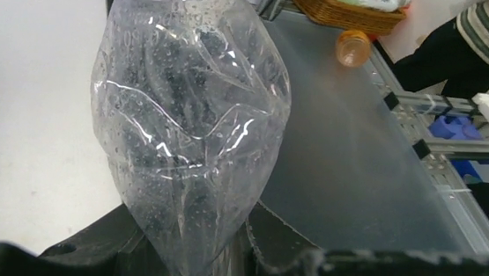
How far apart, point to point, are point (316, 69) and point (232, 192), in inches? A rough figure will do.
28 in
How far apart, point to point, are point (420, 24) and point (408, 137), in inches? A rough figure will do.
76 in
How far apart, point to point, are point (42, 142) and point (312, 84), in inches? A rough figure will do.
19 in
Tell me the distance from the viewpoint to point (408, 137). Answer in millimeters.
753 mm
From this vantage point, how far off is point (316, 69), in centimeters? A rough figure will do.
77 cm
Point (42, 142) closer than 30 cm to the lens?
nope
